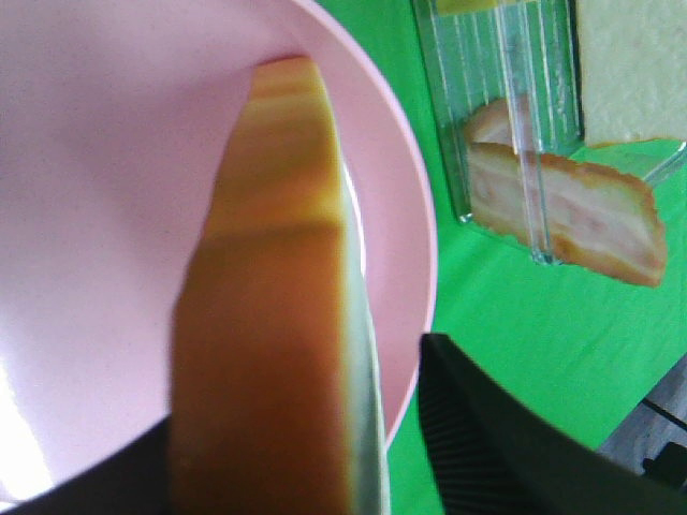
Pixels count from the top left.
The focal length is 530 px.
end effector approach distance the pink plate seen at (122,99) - 47 millimetres
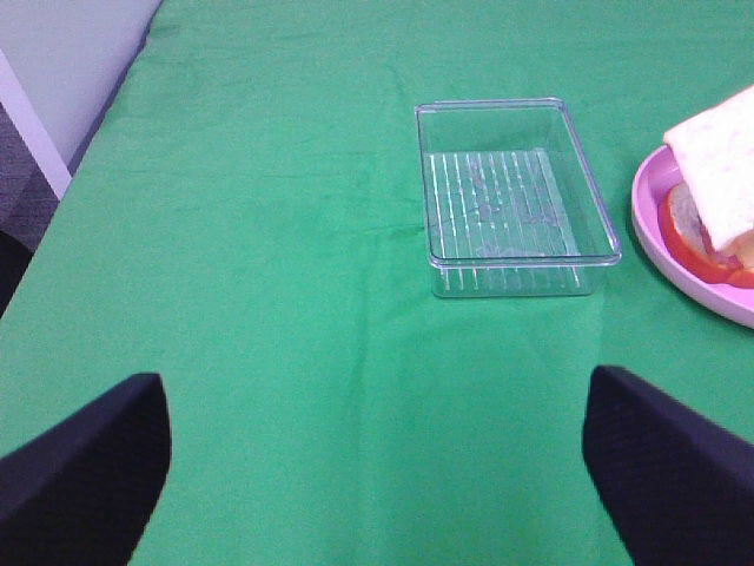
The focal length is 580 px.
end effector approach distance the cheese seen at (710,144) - 327 millimetres
